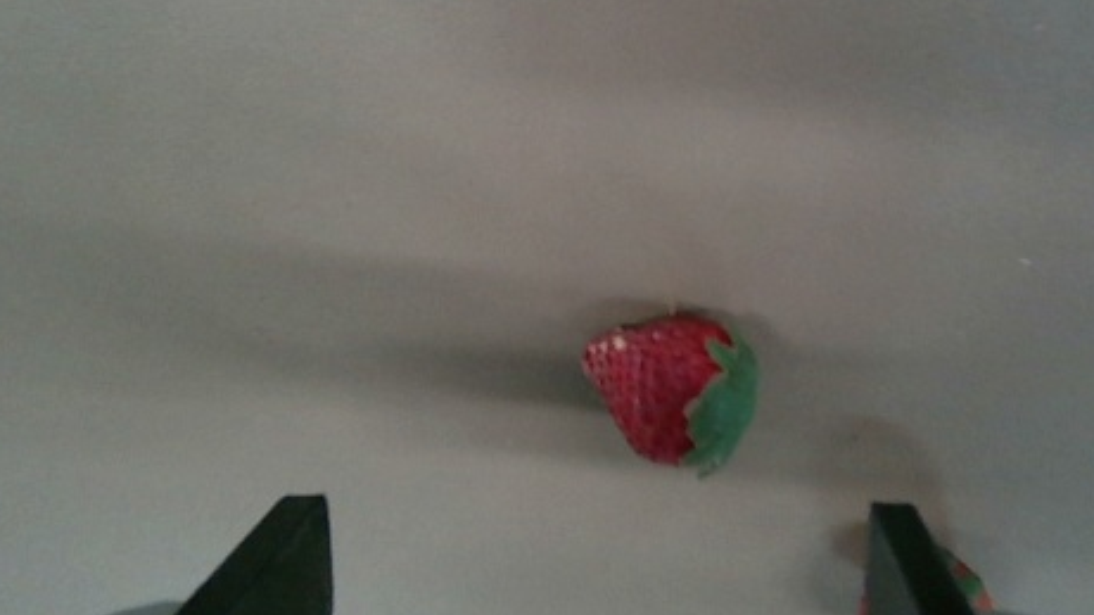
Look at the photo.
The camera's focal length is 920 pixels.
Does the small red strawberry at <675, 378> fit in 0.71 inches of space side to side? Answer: nope
